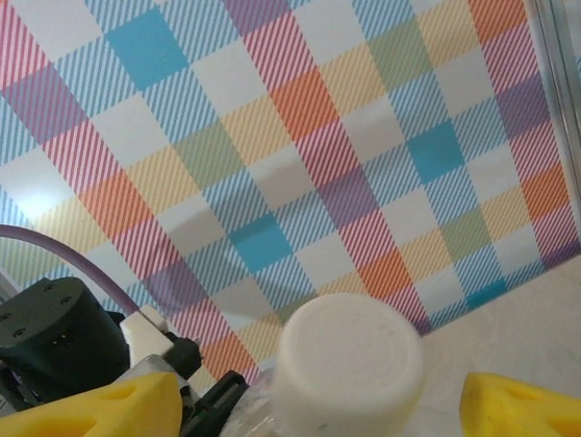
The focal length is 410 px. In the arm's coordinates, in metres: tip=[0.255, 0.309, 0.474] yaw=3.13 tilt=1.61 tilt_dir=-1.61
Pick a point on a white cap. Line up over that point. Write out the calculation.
White cap: pixel (348, 371)
Where the gripper would land: (321, 394)
Error right in the picture ≈ 0.010 m
Error up in the picture ≈ -0.007 m (measured in the arm's xy plane; from this camera angle, the point appears above the landing spot)
Picture right, in the arm's axes = (cos(yaw), sin(yaw)) = (cos(3.13), sin(3.13)) = (-1.000, 0.012)
Picture up, in the arm's axes = (-sin(yaw), cos(yaw)) = (-0.012, -1.000)
Move = error right * picture right + error up * picture up = 0.010 * (-1.000, 0.012) + (-0.007) * (-0.012, -1.000) = (-0.010, 0.007) m
New position = tip + move = (0.255, 0.309) + (-0.010, 0.007) = (0.245, 0.316) m
Length of the move = sqrt((-0.010)^2 + 0.007^2) = 0.012 m
Lined up already (within 0.02 m)? 0.012 < 0.02, so yes
